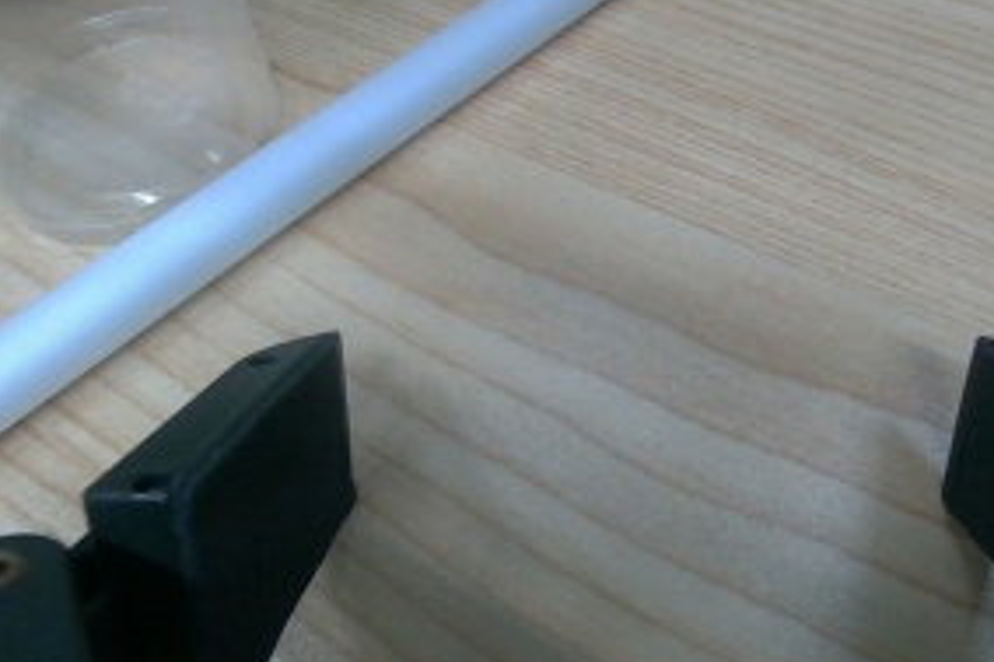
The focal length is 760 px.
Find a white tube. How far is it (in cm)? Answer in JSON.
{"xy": [267, 155], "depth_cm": 11.8}
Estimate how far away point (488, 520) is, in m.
0.10
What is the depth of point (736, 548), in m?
0.10
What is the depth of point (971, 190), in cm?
12.5
